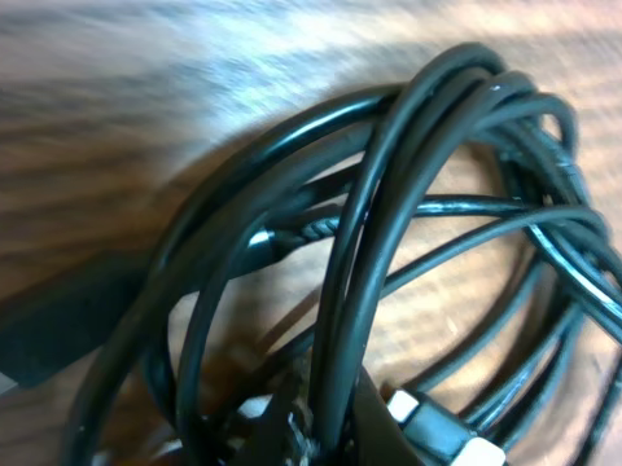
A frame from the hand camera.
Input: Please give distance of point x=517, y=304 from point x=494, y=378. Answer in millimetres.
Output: 26 mm
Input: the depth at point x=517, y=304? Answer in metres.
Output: 0.119 m
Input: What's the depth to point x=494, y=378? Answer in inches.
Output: 5.0 in
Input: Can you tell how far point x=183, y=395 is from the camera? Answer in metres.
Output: 0.082 m
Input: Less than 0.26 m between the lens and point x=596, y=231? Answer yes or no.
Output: yes
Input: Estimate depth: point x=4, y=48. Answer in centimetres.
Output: 7.1 cm
